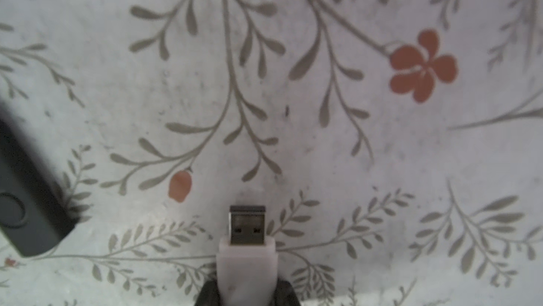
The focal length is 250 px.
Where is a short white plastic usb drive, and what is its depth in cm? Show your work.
Location: (248, 257)
Endpoints: (216, 267), (277, 267)
Span in the image = 277 - 216 = 61 px
True span ~ 2.1 cm
Depth = focal length * true span / span in the image = 250 * 2.1 / 61 = 8.6 cm
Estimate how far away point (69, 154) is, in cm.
7.9
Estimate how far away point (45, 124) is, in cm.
7.6
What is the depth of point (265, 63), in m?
0.071
